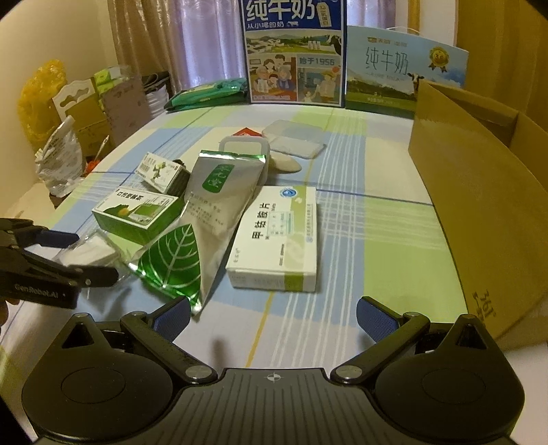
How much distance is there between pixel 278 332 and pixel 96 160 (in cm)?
116.0

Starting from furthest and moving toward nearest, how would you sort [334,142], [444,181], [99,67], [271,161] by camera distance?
[99,67] → [334,142] → [271,161] → [444,181]

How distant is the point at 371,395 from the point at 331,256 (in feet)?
0.622

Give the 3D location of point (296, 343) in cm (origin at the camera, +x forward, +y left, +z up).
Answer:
(17.7, -1.7, -7.9)

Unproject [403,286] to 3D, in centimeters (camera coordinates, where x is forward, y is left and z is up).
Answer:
(20.4, -11.6, -4.4)

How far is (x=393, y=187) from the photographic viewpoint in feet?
0.998

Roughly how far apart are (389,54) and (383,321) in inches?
21.02

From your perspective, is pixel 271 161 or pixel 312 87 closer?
pixel 271 161

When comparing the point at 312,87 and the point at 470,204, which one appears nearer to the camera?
the point at 470,204

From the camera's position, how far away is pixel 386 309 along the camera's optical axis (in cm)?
10.4

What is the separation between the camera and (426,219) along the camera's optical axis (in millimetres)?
260

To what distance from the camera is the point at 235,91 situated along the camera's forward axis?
1.738 feet

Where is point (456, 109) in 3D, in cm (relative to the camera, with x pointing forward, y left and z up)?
(18.8, -18.8, 13.0)

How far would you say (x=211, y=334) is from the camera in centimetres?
18.5

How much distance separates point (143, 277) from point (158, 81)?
1503 millimetres

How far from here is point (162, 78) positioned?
124.7 cm

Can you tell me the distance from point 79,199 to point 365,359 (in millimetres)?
461

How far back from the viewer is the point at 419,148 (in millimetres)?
315

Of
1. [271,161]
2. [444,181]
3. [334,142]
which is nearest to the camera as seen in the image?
[444,181]

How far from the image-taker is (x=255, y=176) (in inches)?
10.62

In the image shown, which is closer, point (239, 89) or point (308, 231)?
point (308, 231)

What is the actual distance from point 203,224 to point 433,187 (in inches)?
10.75

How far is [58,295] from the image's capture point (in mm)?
128
